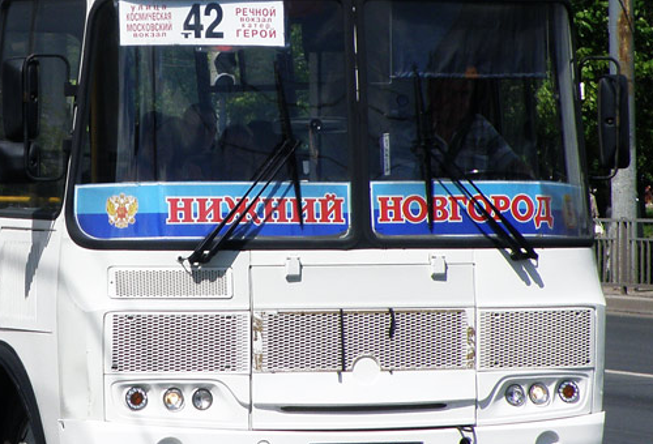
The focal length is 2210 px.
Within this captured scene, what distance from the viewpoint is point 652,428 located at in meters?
15.2

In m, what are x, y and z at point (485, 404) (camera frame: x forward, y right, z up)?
(9.01, 0.64, -0.73)

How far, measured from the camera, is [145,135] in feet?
28.7

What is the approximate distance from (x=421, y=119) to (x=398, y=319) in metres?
0.84

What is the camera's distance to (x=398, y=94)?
29.8 feet

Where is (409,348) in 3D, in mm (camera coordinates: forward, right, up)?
(8930, 332, -505)

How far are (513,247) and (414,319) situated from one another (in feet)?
1.77

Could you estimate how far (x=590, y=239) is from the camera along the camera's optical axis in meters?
9.46

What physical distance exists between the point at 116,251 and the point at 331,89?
1114mm

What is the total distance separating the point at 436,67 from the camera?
9.19 m

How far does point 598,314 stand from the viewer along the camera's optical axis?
9396mm

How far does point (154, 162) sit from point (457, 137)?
1.31 m

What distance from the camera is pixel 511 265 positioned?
917 centimetres

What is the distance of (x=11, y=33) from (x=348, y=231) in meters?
1.80

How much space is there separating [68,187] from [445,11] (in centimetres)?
178

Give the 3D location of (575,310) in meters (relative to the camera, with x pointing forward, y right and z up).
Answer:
(9.29, 1.03, -0.37)

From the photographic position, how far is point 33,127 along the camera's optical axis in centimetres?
884

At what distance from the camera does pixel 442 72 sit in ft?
30.2
